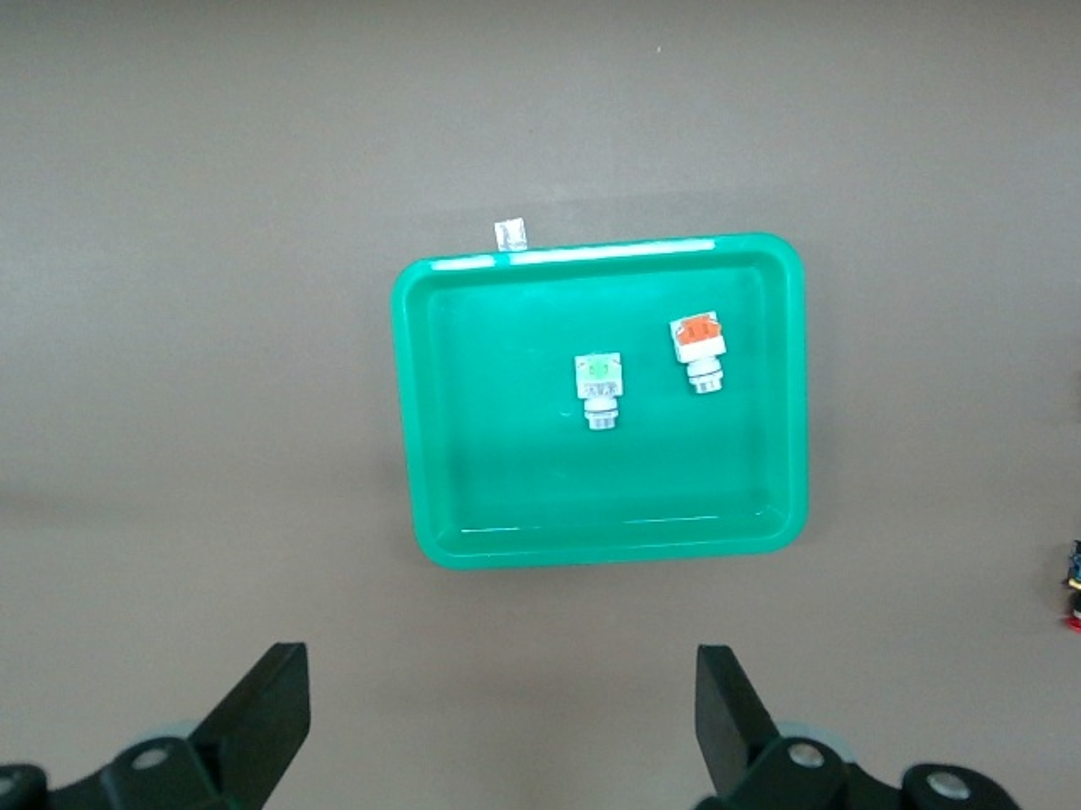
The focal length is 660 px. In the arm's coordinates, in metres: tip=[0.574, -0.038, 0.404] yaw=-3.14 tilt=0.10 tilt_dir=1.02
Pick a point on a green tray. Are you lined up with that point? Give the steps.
Green tray: at (700, 473)
Going straight down, the gripper lands at: (557, 403)
Error right in the image ≈ 0.124 m
Error up in the image ≈ -0.063 m
Image right, in the arm's axes = (cos(yaw), sin(yaw)) = (cos(-3.14), sin(-3.14)) = (-1.000, -0.002)
Image up, in the arm's axes = (-sin(yaw), cos(yaw)) = (0.002, -1.000)
Move = error right × image right + error up × image up = 0.124 × (-1.000, -0.002) + (-0.063) × (0.002, -1.000) = (-0.124, 0.063) m
Target = tip + move = (0.574, -0.038) + (-0.124, 0.063) = (0.450, 0.025) m
Length of the move = √((-0.124)² + 0.063²) = 0.139 m
Lined up (within 0.02 m)? 0.139 ≥ 0.02, so no
